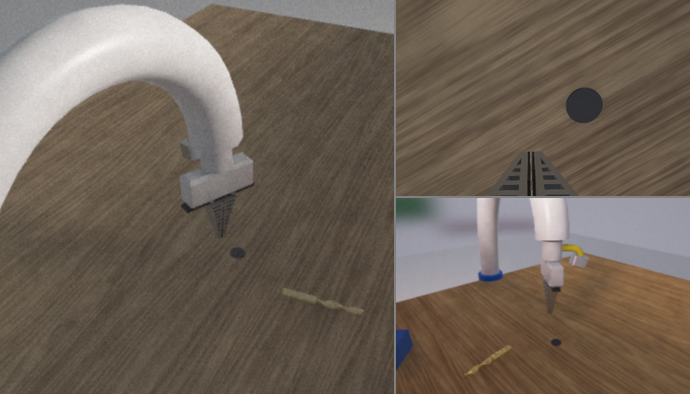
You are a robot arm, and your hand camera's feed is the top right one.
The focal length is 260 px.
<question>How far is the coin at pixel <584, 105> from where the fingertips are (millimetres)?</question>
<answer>roughly 65 mm</answer>
